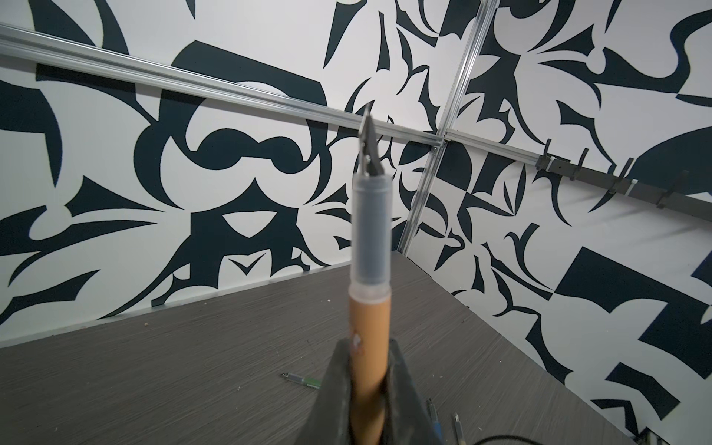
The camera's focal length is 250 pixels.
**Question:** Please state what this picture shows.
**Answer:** The picture shows a blurred, pen-like object with an orange-brown lower part and a translucent upper part, held upright by a dark gripper above a grey surface, with boldly patterned walls behind it.

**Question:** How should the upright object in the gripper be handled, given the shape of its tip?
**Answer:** Gently, keeping clear of the pointed tip.

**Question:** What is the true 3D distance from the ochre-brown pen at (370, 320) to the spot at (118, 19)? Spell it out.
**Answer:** Fifty-one centimetres.

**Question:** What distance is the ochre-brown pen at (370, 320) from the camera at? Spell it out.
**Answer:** Seven centimetres.

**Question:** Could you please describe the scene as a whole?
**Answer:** A grey, wood-grained surface sits in a corner between two walls covered in abstract black-and-white shapes, with metal rails running along them. In the foreground, a dark gripper holds a slim object with a pointed tip upright. A few thin, pen-like items lie on the surface, and several dark hooks project from a rail on the right.

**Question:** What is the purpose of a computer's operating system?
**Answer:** It manages the computer's hardware and provides services that allow other programs to run.

